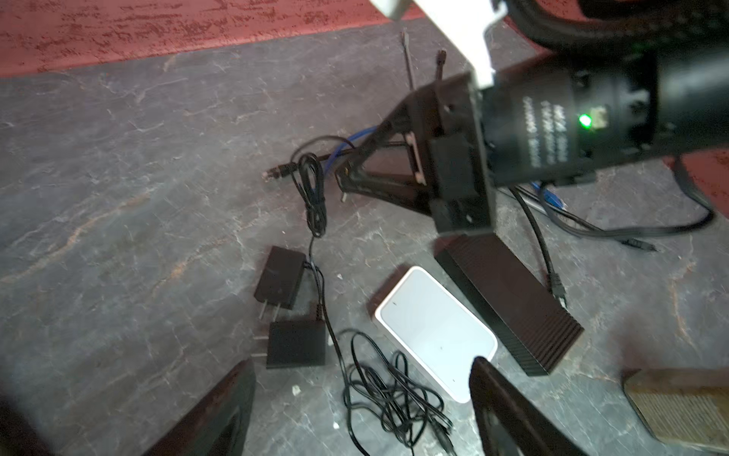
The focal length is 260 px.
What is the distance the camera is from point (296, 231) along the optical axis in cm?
29.6

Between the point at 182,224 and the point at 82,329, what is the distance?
0.116 meters

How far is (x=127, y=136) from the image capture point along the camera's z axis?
0.327m

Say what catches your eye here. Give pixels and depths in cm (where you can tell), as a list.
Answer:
- black switch (509,307): 25.7 cm
- tangled black cord (390,391)
- white switch (434,336): 24.0 cm

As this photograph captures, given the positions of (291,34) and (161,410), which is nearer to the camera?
(161,410)

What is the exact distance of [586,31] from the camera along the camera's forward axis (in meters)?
0.097

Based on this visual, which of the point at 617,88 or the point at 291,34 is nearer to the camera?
the point at 617,88

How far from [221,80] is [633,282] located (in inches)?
24.42

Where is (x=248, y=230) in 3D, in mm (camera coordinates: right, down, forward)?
(-128, 4, 289)

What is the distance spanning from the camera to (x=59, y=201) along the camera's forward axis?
27.9 centimetres

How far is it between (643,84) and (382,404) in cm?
25.5

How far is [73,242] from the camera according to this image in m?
0.261

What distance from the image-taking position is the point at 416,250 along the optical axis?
0.303 metres

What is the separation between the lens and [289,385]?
228 millimetres

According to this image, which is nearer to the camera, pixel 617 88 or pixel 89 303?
pixel 617 88

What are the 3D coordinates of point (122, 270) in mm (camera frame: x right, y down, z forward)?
(-238, 41, 254)

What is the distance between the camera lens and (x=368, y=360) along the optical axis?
9.65 inches

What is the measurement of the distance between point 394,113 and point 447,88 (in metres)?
0.041
